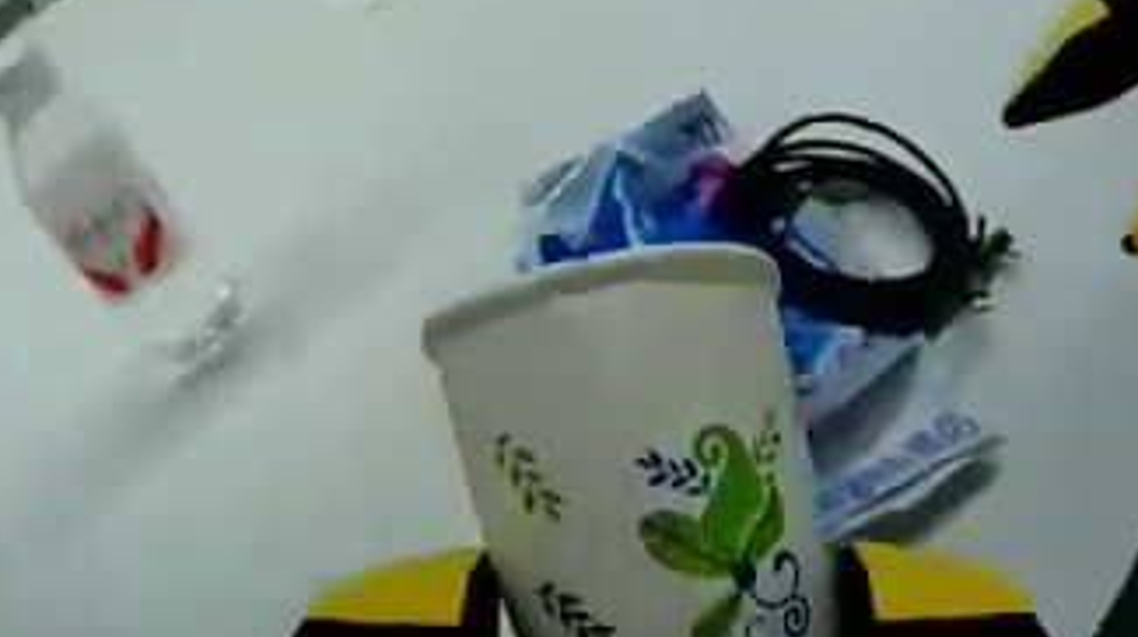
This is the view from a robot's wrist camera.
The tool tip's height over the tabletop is 12.9 centimeters.
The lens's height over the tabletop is 25.4 centimeters.
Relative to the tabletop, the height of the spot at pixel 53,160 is 13.4 centimeters.
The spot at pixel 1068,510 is 0.0 centimeters above the tabletop.
